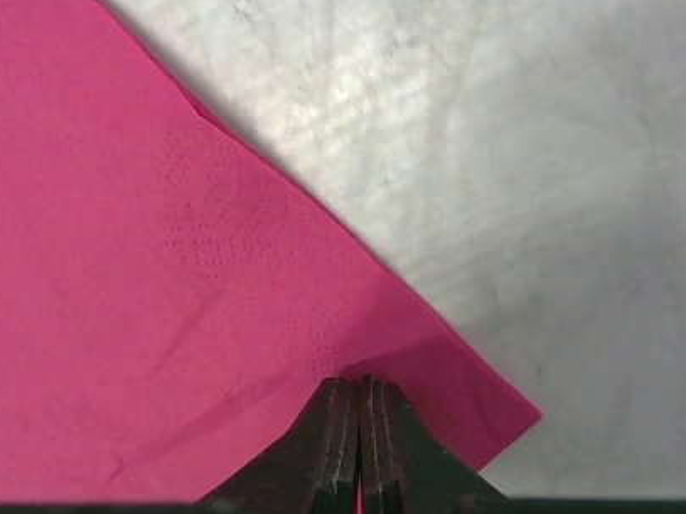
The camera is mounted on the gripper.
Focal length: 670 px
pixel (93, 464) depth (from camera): 171 mm.
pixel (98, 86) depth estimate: 149 mm.
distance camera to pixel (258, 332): 151 mm.
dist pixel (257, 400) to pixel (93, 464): 51 mm.
